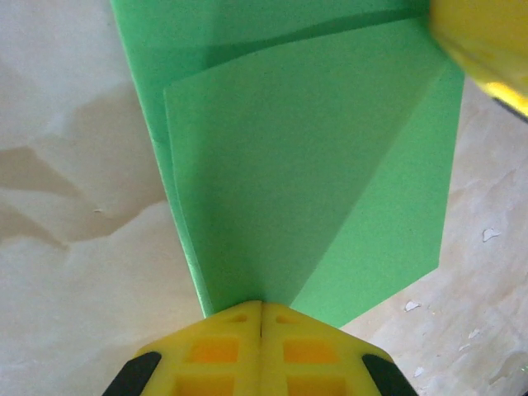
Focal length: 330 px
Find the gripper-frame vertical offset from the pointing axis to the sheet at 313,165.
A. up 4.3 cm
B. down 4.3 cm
A
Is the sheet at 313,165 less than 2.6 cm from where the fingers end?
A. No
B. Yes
A
